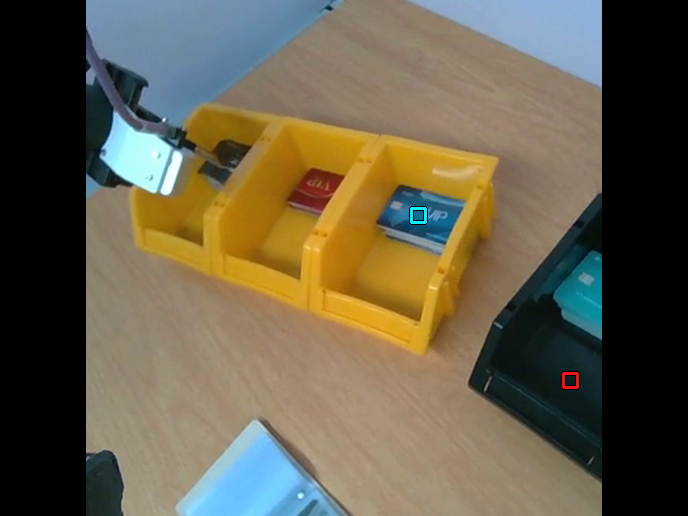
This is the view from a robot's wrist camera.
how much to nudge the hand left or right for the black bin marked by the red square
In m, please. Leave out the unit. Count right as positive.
+0.167
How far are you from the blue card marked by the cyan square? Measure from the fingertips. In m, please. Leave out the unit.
0.450
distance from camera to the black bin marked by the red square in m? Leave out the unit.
0.439
